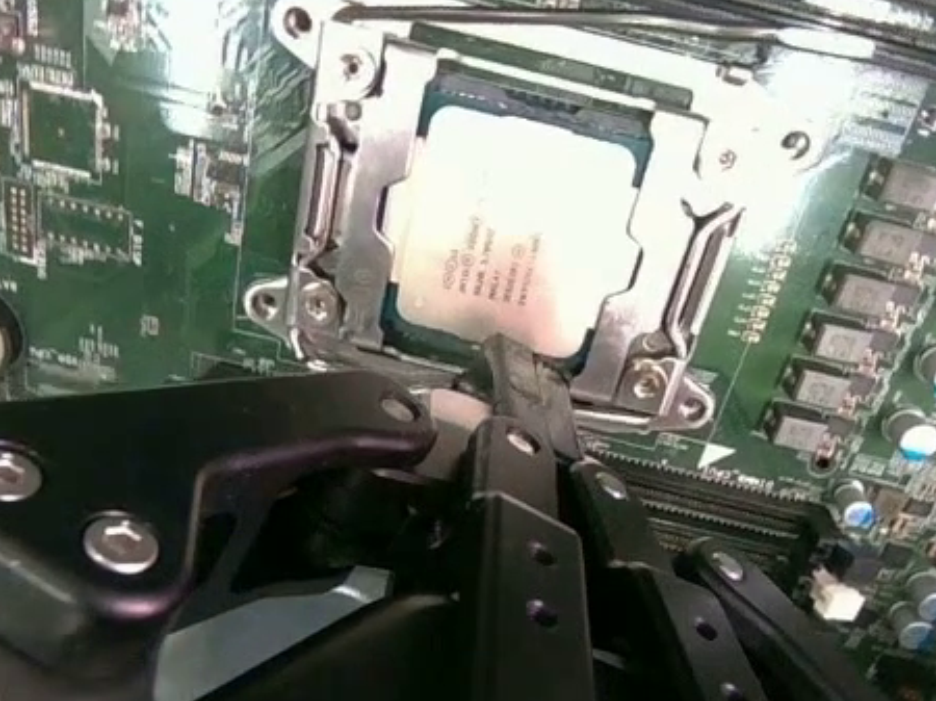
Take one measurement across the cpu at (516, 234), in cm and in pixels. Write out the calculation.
Real size: about 4.8 cm
Endpoints: (397, 206), (634, 262)
Apparent size = sqrt((634 - 397)^2 + (262 - 206)^2) = 244 px
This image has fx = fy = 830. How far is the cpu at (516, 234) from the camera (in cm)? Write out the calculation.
Distance from the camera = focal length * real size / apparent size = 830 * 4.8 / 244 = 16.3 cm
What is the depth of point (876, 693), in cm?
10.4
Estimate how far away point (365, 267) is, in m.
0.166
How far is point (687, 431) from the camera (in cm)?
18.3
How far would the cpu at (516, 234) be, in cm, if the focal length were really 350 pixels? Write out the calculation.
Distance from the camera = focal length * real size / apparent size = 350 * 4.8 / 244 = 6.9 cm
